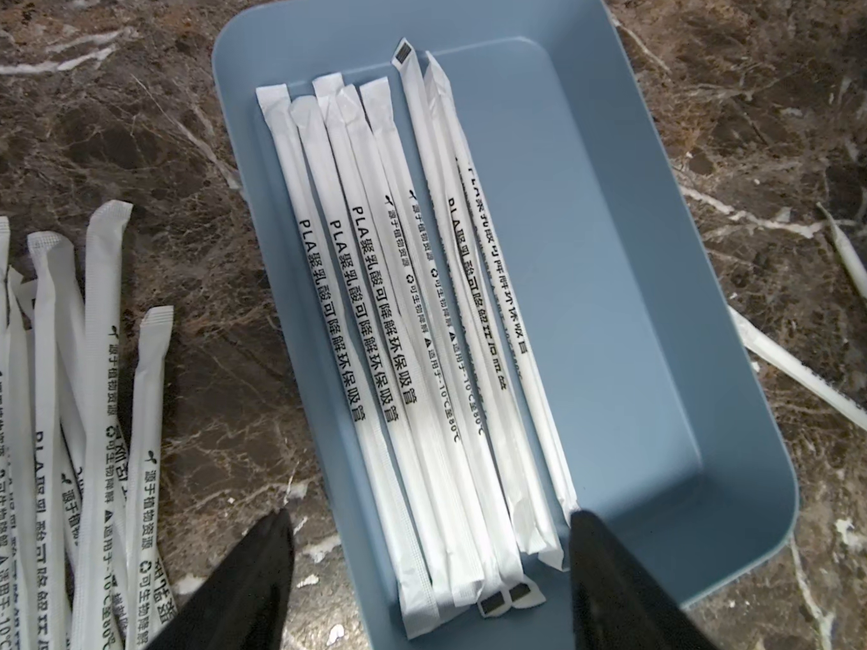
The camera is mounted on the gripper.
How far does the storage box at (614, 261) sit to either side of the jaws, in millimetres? About 105 millimetres to the right, I think.
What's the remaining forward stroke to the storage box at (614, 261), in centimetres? Approximately 15.0 centimetres.
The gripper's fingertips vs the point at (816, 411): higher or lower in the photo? The gripper's fingertips are lower in the photo.
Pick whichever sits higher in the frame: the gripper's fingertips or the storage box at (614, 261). The storage box at (614, 261) is higher in the frame.
